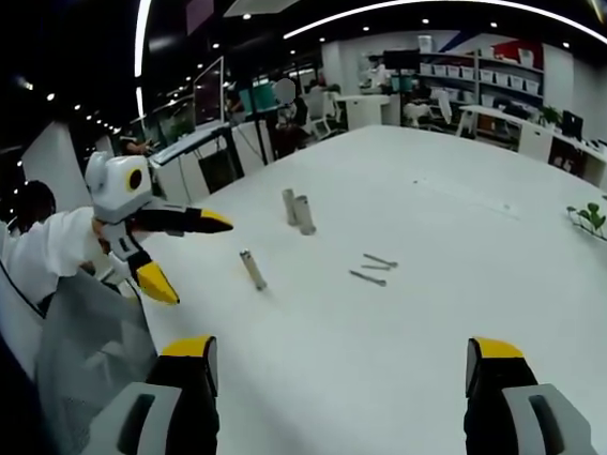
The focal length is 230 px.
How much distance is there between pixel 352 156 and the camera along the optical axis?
67.6cm

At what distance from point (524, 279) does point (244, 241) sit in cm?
46.4

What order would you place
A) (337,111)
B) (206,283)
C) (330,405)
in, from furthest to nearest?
(337,111) > (206,283) > (330,405)

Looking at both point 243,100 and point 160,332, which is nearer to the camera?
point 160,332

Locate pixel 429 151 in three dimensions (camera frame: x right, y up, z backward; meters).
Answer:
(0.408, 0.260, -0.641)

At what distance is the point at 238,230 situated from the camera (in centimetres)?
44.4

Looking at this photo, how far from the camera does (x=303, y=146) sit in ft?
7.766

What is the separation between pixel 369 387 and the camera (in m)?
0.168

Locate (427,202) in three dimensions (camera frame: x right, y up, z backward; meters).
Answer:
(0.239, 0.051, -0.394)

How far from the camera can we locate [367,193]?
1.524ft

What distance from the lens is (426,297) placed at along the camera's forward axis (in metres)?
0.234

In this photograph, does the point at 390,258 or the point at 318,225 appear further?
the point at 318,225

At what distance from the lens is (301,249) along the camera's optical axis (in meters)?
0.355

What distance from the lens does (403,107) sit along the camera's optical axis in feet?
10.858

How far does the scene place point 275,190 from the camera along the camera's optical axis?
1.859 feet

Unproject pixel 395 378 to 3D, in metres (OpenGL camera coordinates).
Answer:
(0.083, -0.143, -0.168)

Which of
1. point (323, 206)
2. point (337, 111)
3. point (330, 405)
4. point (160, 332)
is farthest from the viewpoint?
point (337, 111)

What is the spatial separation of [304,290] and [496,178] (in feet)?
1.877

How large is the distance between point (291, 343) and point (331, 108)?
3480 mm

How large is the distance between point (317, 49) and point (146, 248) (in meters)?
6.099

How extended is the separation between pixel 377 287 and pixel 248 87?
75.58 inches

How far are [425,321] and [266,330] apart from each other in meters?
0.184
